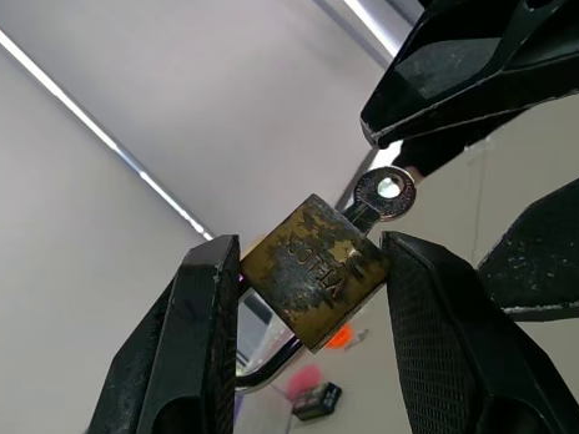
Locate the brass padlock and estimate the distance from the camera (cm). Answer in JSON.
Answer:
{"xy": [317, 268], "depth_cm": 10.1}

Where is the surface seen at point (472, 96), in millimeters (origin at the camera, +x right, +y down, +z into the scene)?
(27, -18, 74)

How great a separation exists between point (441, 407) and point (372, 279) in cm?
3.1

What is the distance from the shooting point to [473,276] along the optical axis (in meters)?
0.08

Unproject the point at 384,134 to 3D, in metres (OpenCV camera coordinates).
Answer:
(0.016, -0.014, 0.085)

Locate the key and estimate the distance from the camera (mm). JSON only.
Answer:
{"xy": [382, 195], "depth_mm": 107}

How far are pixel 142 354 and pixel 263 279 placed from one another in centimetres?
3.8

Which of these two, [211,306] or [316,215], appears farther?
[316,215]

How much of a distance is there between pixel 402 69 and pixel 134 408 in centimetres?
7.3

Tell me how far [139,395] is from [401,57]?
74 millimetres

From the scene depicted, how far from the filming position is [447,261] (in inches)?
3.45

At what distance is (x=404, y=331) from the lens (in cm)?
9.4

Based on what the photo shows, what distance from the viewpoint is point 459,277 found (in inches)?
3.26

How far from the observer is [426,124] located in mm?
81

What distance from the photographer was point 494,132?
657 mm

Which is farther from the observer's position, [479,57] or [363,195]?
[363,195]

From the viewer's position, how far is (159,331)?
0.229 feet

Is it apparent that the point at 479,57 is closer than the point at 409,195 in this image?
Yes

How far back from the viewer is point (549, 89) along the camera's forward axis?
6.8 cm
